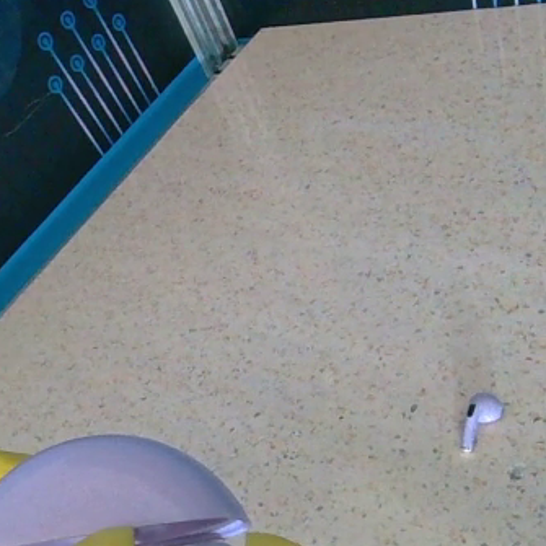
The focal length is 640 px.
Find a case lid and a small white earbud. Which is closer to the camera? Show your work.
Case lid: at (83, 486), depth: about 9.7 cm
Small white earbud: at (486, 408), depth: about 32.9 cm
Comparison: 9.7 < 32.9
Closer to the camera: case lid
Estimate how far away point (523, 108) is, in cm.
47.2
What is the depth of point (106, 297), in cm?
55.6
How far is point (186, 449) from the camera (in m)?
0.414
